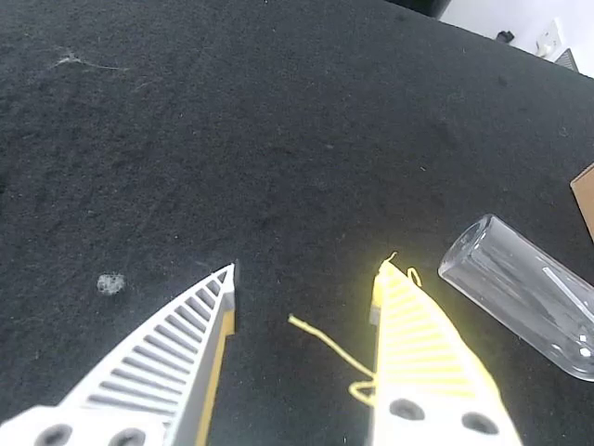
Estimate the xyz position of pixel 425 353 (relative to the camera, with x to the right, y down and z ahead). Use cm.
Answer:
(3.1, 3.0, 9.5)

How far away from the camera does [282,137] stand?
10.79 inches

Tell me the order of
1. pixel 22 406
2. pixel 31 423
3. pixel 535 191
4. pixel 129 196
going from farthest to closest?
pixel 535 191, pixel 129 196, pixel 22 406, pixel 31 423

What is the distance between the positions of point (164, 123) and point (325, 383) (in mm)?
175

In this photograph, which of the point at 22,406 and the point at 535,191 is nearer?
the point at 22,406

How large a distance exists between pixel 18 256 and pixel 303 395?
14.2cm

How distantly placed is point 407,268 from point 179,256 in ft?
0.405

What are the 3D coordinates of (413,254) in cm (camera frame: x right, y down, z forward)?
(7.3, 2.1, 24.1)

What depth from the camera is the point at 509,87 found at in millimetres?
372

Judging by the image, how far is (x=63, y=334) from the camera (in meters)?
0.177

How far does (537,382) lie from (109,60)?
1.032 ft

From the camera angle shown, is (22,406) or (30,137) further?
(30,137)

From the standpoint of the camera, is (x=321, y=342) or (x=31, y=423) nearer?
(x=31, y=423)

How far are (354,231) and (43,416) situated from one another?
7.48 inches

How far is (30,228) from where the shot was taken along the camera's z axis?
199 millimetres

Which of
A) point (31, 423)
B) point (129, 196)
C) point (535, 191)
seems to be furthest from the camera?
point (535, 191)

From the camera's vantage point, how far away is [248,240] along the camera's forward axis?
8.76 inches

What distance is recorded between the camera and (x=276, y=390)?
18.2 cm

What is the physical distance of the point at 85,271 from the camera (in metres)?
0.194

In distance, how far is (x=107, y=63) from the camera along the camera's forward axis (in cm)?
27.9

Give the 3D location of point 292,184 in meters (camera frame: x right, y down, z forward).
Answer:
(0.004, -0.020, 0.252)

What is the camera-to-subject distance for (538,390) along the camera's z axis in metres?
0.209

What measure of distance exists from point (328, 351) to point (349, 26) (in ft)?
0.964
